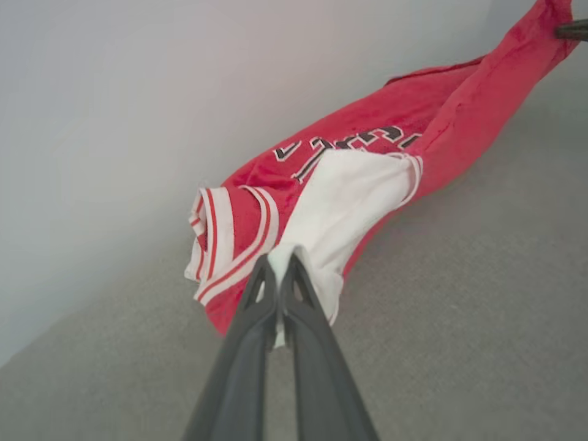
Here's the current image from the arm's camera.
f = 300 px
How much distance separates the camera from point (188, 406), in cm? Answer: 23.2 cm
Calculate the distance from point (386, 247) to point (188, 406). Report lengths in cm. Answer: 21.2 cm
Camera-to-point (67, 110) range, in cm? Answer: 27.5 cm
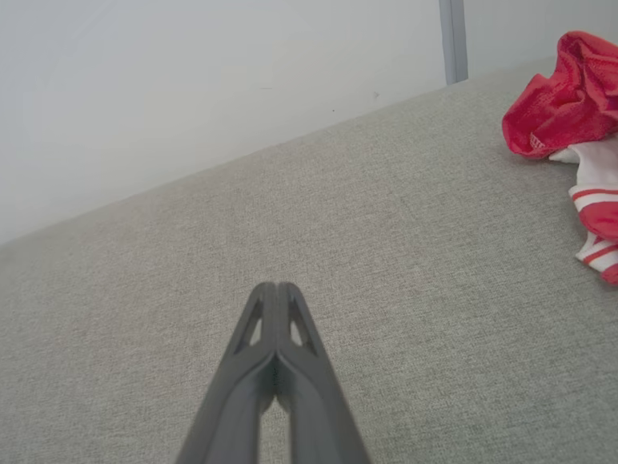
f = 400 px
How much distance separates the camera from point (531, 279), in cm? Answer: 20.0 cm
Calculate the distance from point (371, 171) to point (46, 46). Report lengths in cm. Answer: 46.7 cm
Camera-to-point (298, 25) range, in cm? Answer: 52.2 cm
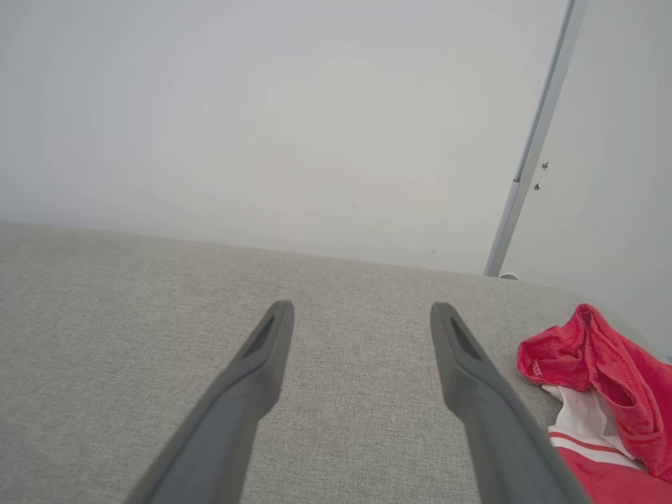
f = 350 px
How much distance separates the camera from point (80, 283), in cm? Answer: 34.9 cm
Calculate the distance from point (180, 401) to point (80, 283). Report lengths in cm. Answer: 19.6 cm
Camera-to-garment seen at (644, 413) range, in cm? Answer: 18.8 cm
